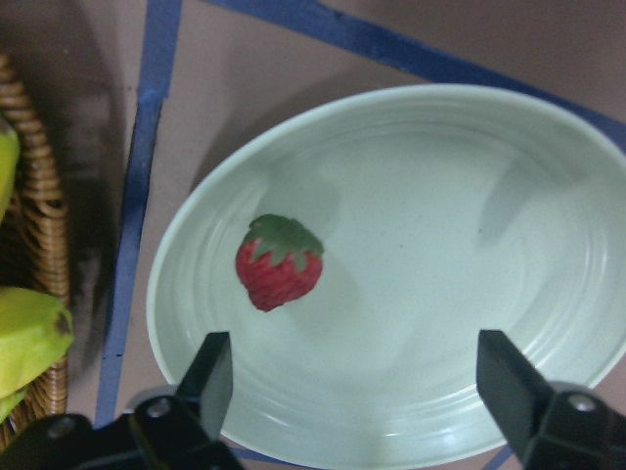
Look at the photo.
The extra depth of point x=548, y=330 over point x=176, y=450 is 12.2 cm.
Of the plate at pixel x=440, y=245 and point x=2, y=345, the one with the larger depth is the plate at pixel x=440, y=245.
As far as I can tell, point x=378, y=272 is 18.7 cm from the camera.
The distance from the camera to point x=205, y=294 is 17.8 cm.
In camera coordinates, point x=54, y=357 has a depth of 14.0 cm.
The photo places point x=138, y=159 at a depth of 16.2 cm.
